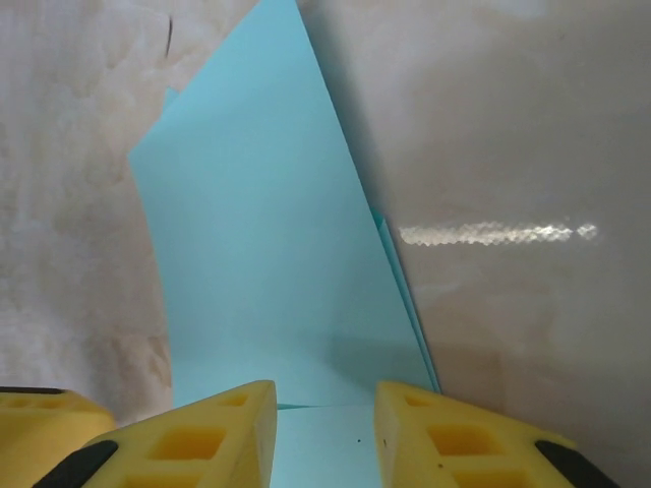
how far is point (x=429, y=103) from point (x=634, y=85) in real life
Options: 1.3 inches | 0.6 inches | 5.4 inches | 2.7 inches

1.3 inches

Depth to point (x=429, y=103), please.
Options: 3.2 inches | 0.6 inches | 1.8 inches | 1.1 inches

3.2 inches

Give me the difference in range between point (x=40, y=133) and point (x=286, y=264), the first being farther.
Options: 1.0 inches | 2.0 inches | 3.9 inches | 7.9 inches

3.9 inches

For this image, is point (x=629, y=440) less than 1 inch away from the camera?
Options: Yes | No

No

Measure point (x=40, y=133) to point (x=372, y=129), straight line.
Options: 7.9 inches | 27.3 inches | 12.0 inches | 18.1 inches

7.9 inches

